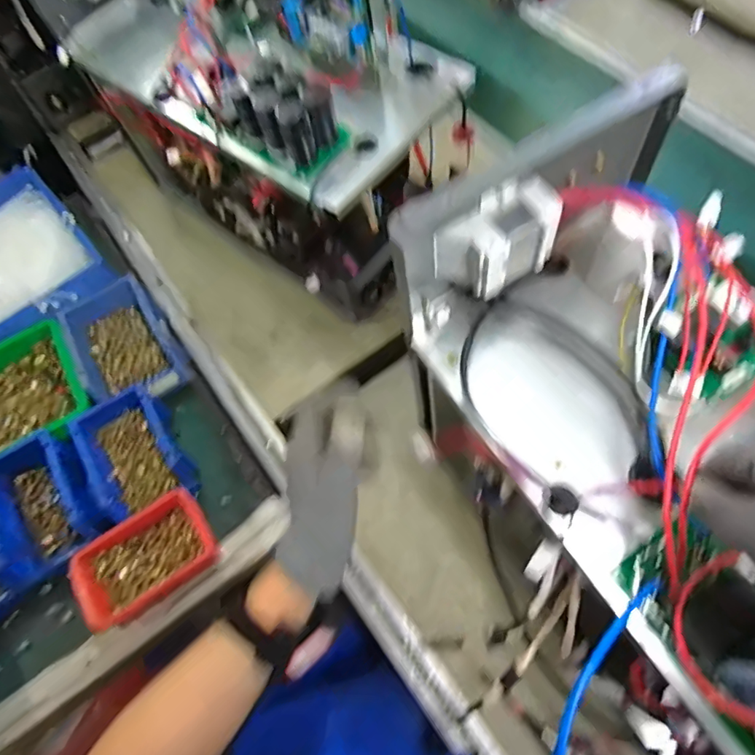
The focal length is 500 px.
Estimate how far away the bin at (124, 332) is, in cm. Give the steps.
Opposite edges: (102, 289), (163, 395)
Real size ≈ 17.5 cm
Apparent size = √((163 - 102)² + (395 - 289)²) = 122 px
Depth = focal length · real size / apparent size = 500 · 17.5 / 122 = 71.7 cm
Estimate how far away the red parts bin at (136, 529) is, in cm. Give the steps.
Opposite edges: (77, 603), (206, 519)
Real size ≈ 18.6 cm
Apparent size = √((206 - 77)² + (603 - 519)²) = 154 px
Depth = focal length · real size / apparent size = 500 · 18.6 / 154 = 60.4 cm
